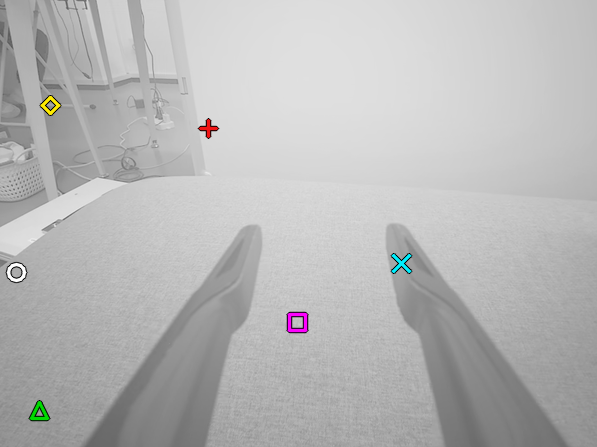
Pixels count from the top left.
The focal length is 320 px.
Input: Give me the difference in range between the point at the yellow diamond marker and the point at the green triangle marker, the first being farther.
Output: 206.3 cm
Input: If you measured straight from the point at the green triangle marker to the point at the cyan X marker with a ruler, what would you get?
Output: 24.4 cm
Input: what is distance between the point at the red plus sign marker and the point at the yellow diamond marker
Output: 233.2 cm
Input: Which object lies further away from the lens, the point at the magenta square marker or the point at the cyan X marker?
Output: the point at the magenta square marker
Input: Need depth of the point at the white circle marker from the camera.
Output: 31.4 cm
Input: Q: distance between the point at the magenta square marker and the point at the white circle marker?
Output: 29.1 cm
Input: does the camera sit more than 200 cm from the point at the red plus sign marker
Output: no
